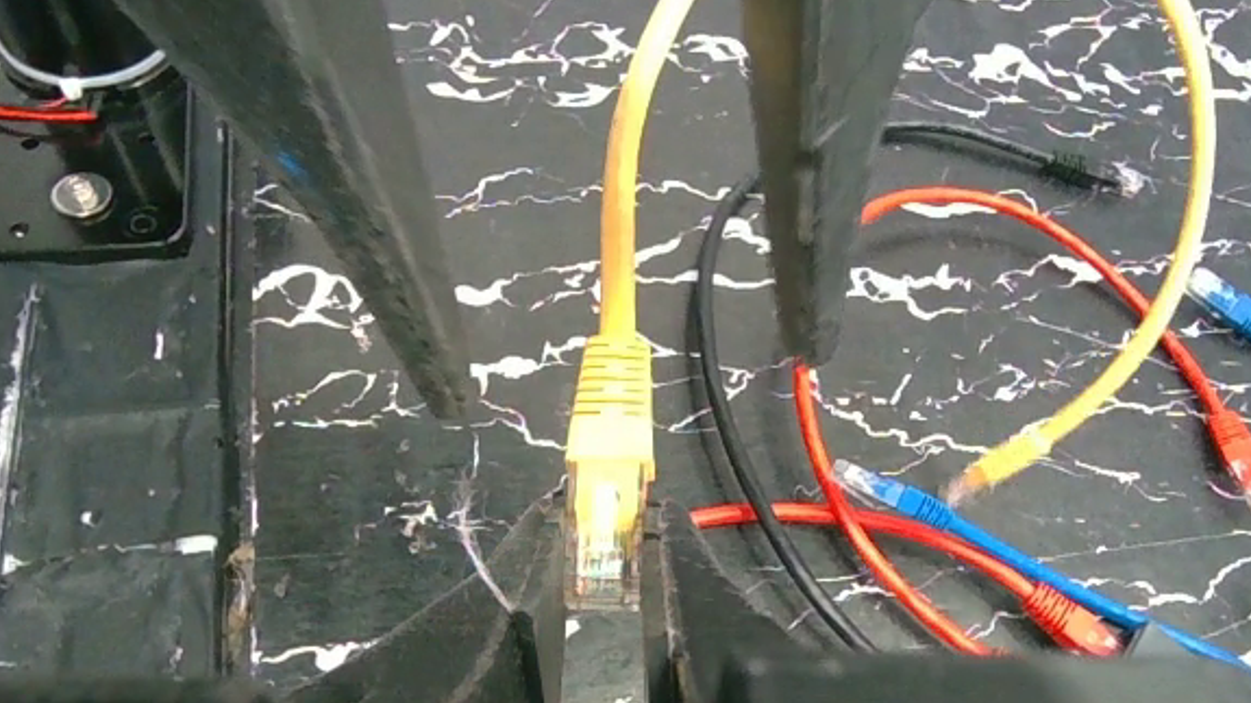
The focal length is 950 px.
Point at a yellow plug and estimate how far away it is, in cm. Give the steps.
Position in the image: (610, 418)
Edges: (608, 606), (612, 336)
Size in pixels = √((612 − 608)² + (606 − 336)²) = 270 px
Physical size ≈ 4.3 cm
Depth = focal length × physical size / size in pixels = 950 × 4.3 / 270 = 15.1 cm
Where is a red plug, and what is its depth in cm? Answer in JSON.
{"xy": [1239, 451], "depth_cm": 37.1}
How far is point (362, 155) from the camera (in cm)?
10.4
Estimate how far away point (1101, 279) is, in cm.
41.4
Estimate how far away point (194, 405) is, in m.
0.319
